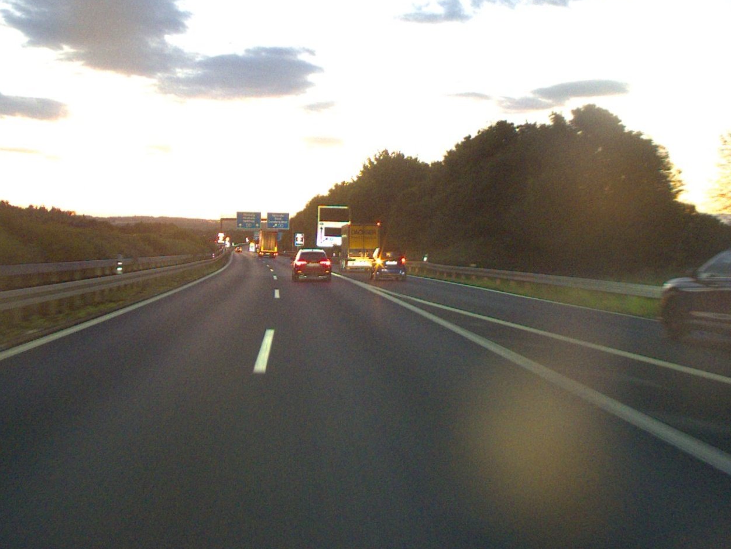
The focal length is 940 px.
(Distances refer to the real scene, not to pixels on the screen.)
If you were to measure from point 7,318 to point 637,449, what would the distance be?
47.6 ft

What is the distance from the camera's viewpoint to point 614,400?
391 inches

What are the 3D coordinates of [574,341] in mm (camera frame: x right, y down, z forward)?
(3494, 1073, 16211)

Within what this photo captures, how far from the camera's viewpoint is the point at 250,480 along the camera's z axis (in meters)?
6.37

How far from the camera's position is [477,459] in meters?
7.14

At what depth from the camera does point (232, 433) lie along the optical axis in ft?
25.8

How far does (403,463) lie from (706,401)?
4.52m

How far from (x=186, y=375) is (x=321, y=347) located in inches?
154

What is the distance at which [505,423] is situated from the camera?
8.46 metres

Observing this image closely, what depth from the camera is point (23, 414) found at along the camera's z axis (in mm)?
8588

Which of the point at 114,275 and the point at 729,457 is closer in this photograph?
the point at 729,457

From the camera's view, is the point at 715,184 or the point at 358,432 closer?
the point at 358,432

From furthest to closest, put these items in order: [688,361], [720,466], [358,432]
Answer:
[688,361], [358,432], [720,466]

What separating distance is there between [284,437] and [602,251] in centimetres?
6239

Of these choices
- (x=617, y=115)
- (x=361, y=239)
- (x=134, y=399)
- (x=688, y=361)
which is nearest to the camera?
(x=134, y=399)

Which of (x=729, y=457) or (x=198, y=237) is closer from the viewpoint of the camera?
(x=729, y=457)

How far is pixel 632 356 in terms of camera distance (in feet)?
46.1

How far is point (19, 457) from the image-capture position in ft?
22.5

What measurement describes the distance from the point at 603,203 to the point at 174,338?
6220 cm

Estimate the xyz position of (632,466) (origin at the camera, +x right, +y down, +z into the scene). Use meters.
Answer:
(1.89, 1.29, 6.88)

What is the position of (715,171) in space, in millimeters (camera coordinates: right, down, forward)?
(27202, -7664, 75545)

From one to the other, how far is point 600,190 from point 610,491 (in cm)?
7636

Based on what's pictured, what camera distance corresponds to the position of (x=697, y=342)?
17157 millimetres
